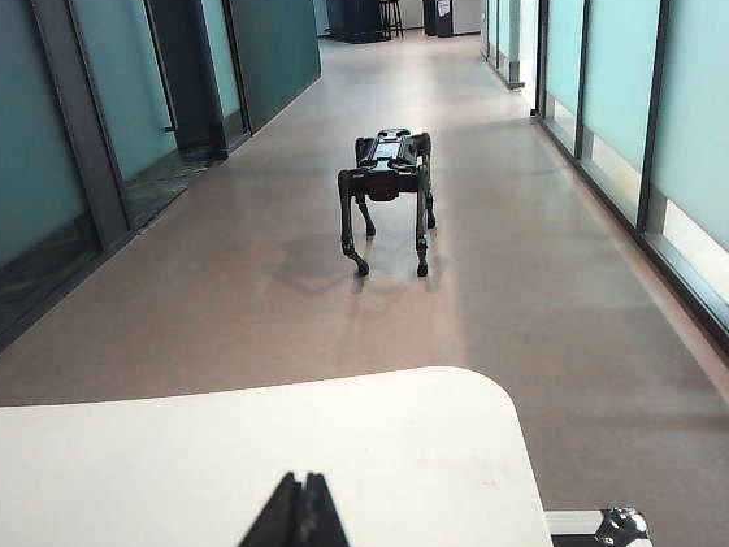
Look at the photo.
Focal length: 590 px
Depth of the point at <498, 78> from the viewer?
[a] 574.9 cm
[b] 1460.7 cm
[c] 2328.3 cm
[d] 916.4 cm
a
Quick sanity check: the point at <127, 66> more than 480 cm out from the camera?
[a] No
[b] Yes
a
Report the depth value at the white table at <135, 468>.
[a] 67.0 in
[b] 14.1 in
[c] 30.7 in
b
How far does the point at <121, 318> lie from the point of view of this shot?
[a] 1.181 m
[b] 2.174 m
b
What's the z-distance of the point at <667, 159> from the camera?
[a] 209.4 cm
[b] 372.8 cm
a
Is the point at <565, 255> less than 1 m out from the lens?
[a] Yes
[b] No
b
